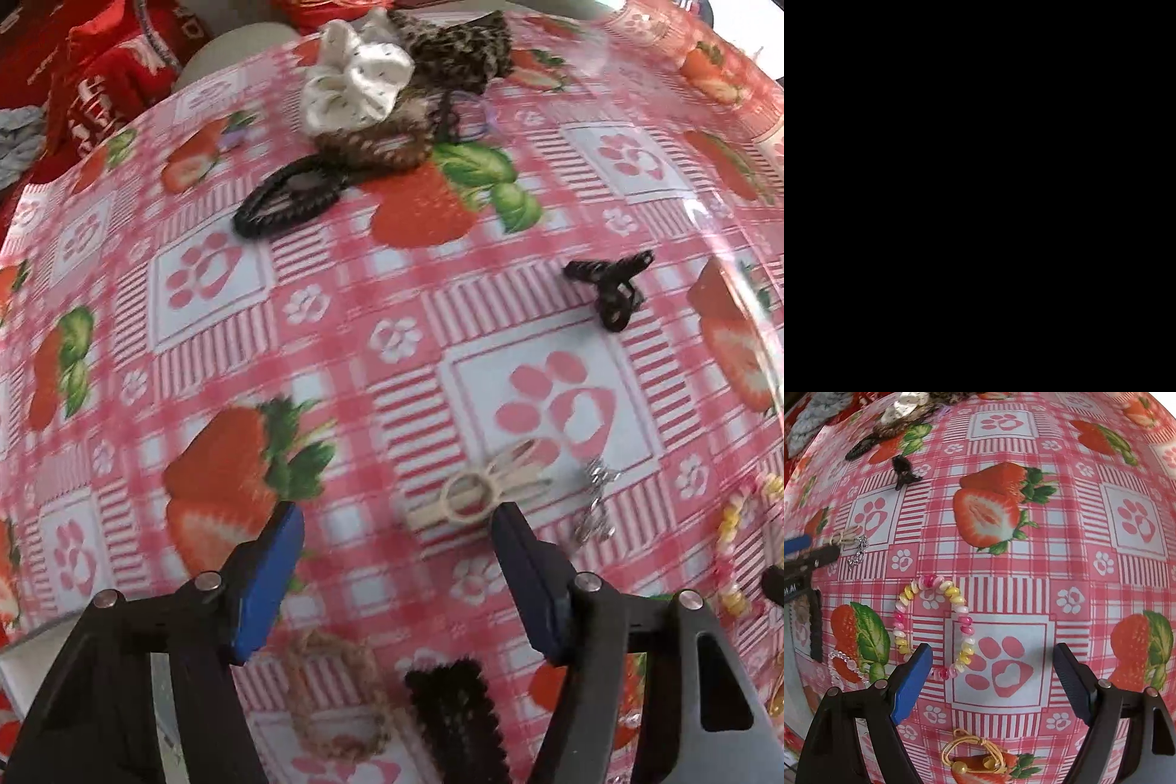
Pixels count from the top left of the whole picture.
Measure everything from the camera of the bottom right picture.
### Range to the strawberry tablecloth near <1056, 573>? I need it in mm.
roughly 120 mm

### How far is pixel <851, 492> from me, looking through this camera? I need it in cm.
roughly 16.4 cm

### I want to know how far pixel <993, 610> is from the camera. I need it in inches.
roughly 4.8 in

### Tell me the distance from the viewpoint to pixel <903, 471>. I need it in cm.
roughly 13.4 cm

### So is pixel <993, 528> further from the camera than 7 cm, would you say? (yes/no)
yes

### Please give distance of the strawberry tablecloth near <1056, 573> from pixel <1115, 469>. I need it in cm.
roughly 14.3 cm

